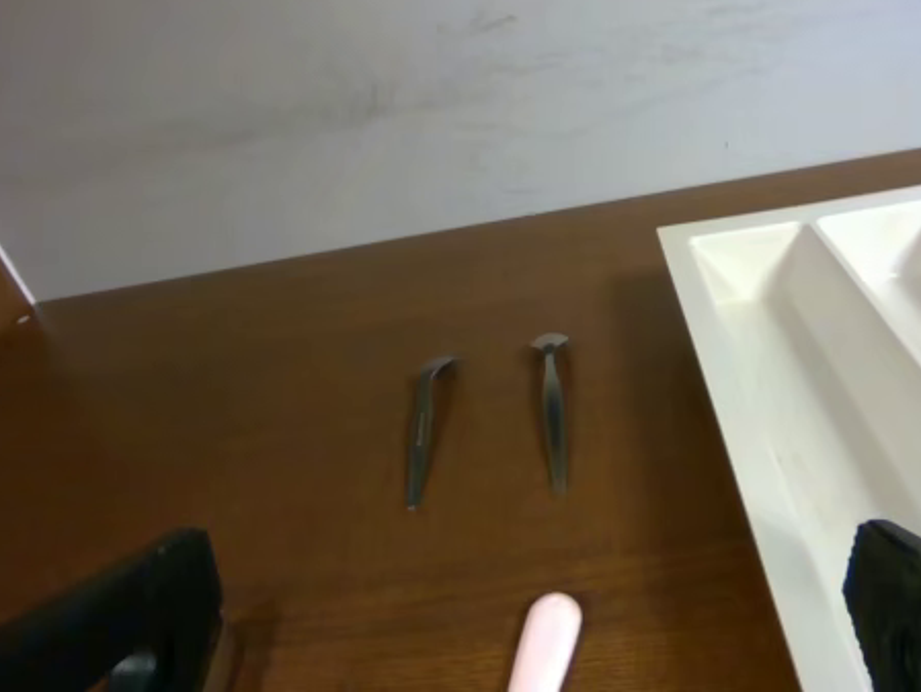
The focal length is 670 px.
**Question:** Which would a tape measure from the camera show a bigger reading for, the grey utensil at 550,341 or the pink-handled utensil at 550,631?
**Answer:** The grey utensil

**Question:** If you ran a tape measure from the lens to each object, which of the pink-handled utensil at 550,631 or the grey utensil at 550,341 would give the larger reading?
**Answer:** The grey utensil

